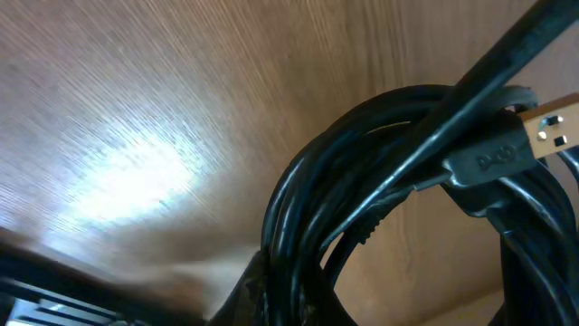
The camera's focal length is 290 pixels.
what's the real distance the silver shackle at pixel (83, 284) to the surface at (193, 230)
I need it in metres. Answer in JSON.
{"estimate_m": null}
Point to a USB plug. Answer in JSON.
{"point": [543, 131]}
